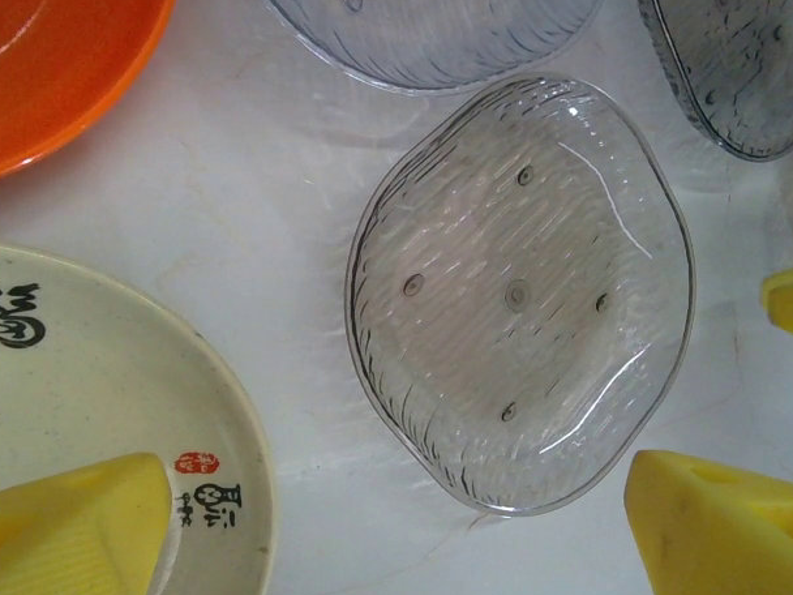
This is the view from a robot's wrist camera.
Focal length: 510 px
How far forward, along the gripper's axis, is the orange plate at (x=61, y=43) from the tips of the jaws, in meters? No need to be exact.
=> 0.06 m.
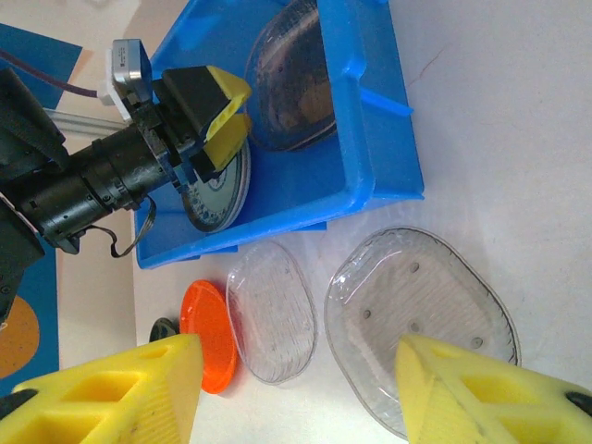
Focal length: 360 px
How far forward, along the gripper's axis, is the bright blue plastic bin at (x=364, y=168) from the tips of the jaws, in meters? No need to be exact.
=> 0.12 m.
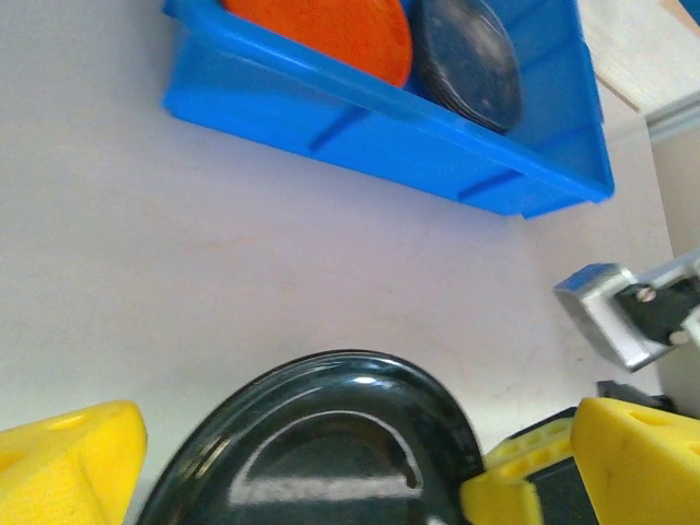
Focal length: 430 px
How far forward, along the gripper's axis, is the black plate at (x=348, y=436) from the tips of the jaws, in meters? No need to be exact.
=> 0.06 m.
